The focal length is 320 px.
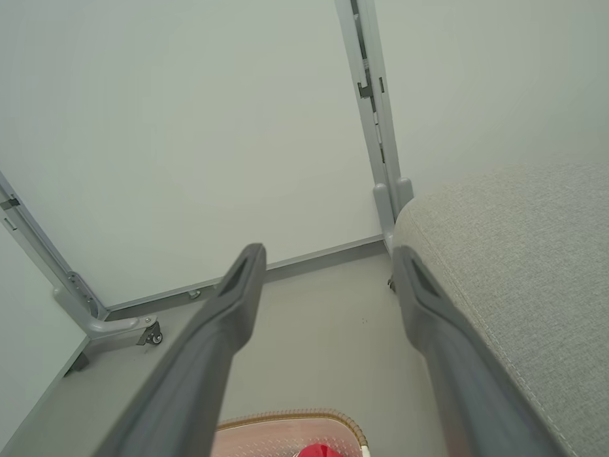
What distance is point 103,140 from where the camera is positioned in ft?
2.69

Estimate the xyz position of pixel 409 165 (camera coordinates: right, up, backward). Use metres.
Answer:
(0.282, 0.167, -0.846)

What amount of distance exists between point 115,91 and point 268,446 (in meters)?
0.82

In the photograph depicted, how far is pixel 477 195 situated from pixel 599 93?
0.66 meters

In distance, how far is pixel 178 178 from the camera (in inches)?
34.06

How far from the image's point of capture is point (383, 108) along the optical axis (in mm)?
783

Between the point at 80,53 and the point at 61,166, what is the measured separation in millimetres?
294

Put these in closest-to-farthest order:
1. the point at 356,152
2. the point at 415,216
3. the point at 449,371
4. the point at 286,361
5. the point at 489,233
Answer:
the point at 449,371 < the point at 489,233 < the point at 415,216 < the point at 286,361 < the point at 356,152

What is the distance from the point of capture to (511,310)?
0.912 feet

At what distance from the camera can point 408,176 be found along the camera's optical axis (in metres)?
0.86

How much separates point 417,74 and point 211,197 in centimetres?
61.4

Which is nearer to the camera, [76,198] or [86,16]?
[86,16]

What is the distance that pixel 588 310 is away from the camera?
0.24m

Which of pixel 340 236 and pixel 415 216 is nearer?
pixel 415 216

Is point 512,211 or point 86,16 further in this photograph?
point 86,16

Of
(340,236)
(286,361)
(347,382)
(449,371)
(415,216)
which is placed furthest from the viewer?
(340,236)

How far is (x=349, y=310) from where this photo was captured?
2.694 ft

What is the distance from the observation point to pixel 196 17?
700 mm

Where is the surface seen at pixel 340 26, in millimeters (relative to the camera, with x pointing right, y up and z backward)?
(81, 453, -707)

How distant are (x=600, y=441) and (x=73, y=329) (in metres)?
1.11

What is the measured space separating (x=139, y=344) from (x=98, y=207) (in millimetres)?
398

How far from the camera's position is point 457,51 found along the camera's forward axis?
72.0 cm

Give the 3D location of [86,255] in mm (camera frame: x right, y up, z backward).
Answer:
(-653, -81, -973)
